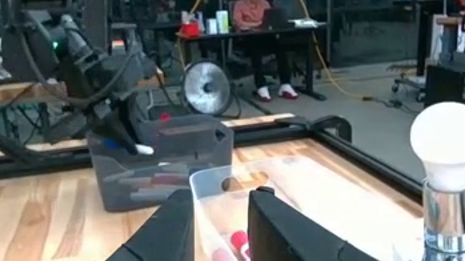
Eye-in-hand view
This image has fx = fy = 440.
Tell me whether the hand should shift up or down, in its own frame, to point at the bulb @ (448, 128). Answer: down
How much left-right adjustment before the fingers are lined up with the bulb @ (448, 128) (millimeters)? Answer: 206mm to the right
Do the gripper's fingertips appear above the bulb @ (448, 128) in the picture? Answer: no
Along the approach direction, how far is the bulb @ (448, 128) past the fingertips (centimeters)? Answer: roughly 24.2cm
